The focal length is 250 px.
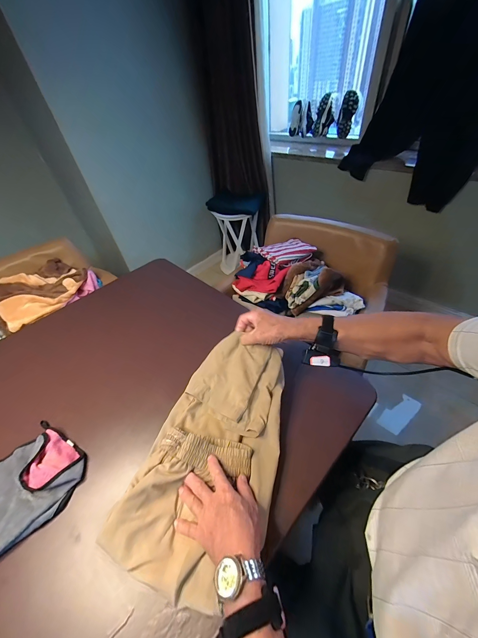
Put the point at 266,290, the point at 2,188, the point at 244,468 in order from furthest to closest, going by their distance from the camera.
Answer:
the point at 2,188
the point at 266,290
the point at 244,468

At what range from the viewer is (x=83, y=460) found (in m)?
0.530

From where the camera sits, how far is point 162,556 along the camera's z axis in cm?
39.9

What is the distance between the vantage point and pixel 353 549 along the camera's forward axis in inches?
16.63

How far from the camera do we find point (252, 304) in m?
1.112

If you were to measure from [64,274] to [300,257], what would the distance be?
3.646ft

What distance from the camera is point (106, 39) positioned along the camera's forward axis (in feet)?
3.933

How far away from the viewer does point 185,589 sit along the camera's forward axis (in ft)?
1.188

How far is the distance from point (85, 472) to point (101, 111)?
1749mm

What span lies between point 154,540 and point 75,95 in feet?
6.090

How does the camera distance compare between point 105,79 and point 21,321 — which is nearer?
point 21,321

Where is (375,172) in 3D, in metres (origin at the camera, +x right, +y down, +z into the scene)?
(0.859, -0.920, 1.570)

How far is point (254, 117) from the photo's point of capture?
5.177ft

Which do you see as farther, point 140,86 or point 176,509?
point 140,86

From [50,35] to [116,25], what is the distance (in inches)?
11.74

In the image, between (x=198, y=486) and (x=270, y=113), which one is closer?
(x=198, y=486)

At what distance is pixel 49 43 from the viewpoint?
3.732 feet

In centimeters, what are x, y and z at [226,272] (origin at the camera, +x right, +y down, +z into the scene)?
(-12.1, -44.0, 235.0)

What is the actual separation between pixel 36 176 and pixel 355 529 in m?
2.400

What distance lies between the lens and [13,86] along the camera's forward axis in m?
1.316

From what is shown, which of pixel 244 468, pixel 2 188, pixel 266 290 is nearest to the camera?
pixel 244 468

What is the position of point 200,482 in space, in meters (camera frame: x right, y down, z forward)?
(-0.069, 0.289, 0.440)

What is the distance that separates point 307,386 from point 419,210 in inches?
54.56
